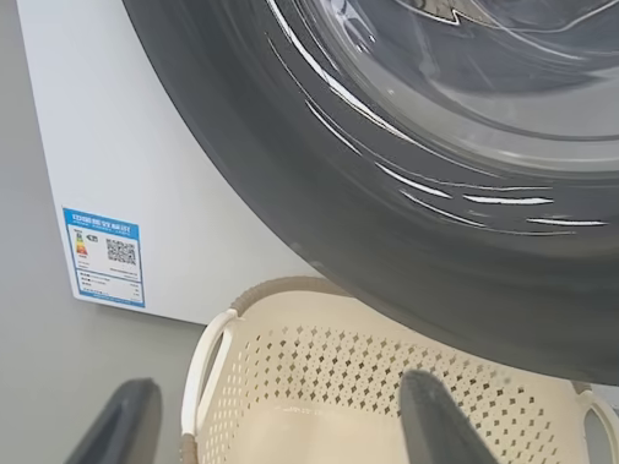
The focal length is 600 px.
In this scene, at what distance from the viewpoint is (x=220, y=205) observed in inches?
18.18

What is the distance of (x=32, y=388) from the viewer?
49.5cm

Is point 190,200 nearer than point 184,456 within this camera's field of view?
No

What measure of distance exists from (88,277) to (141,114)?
0.628ft

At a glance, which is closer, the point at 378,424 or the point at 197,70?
the point at 197,70

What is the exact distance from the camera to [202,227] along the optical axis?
0.479 m

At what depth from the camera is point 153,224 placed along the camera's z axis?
19.05 inches

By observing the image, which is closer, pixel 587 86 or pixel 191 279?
pixel 587 86

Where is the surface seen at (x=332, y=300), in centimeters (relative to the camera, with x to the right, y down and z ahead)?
(1.8, 5.5, 47.2)

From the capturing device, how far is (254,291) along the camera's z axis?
1.461ft

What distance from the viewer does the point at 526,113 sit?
393 mm

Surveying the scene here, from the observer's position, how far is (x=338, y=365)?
0.513 metres

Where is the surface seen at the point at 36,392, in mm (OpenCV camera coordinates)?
(-233, 137, 494)

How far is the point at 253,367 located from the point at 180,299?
0.102 meters

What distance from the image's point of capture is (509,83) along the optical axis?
39.0 cm

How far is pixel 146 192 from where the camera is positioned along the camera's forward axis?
0.464 meters

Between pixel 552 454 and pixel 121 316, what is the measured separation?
39.7 centimetres

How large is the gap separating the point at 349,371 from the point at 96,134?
0.924ft

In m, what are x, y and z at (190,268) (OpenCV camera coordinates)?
(-0.103, 0.033, 0.513)

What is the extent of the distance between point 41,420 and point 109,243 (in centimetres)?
15.8

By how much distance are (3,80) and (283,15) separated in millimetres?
593
